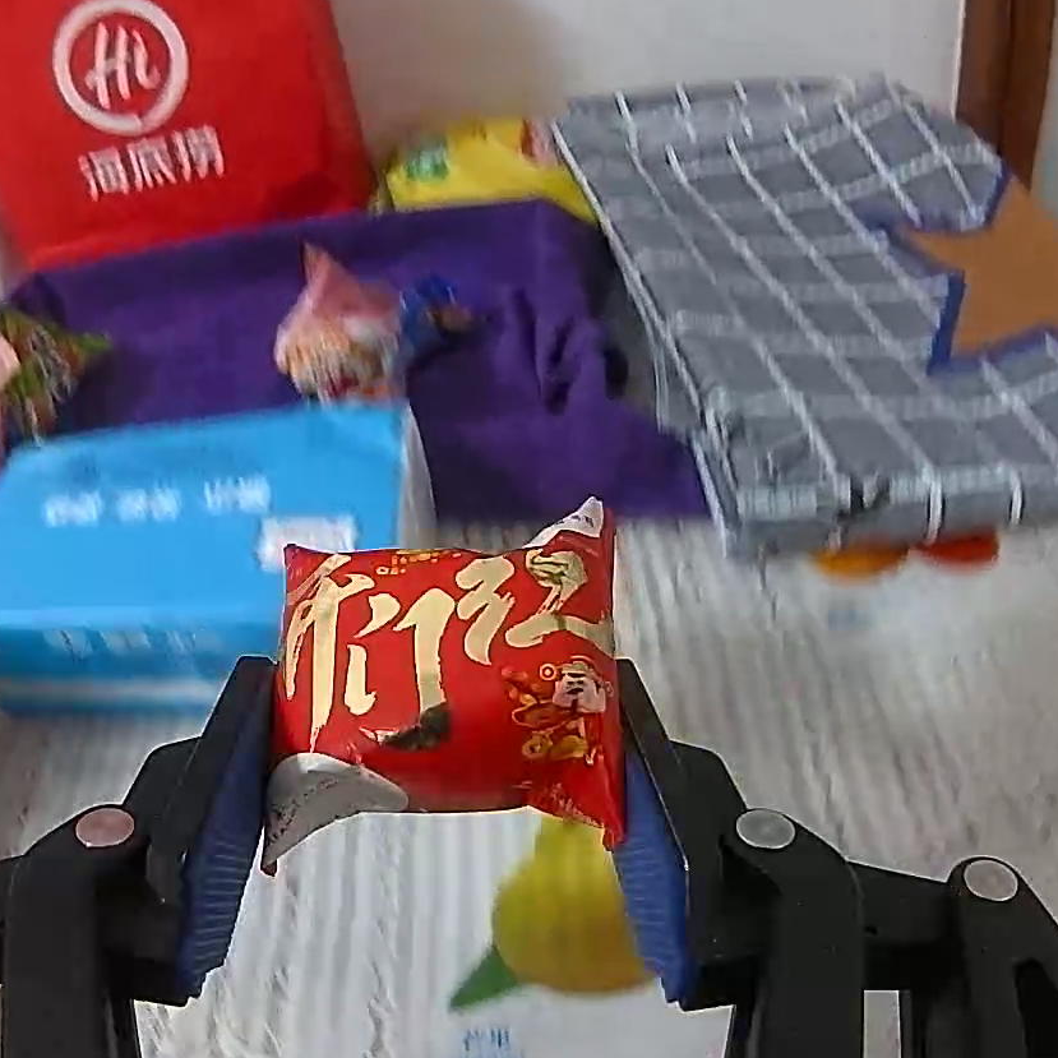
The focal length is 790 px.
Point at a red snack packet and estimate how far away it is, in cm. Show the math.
Position in the image: (437, 678)
Opposite edges: (276, 696), (616, 672)
Apparent size = √((616 − 276)² + (696 − 672)²) = 341 px
Actual size ≈ 4.5 cm
Distance = focal length × actual size / apparent size = 790 × 4.5 / 341 = 10.4 cm
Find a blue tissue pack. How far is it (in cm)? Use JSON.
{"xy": [118, 563], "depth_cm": 21.1}
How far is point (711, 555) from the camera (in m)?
0.257
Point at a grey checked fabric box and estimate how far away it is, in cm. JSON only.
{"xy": [749, 206], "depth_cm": 38.2}
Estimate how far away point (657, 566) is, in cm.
25.9
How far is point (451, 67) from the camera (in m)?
0.478
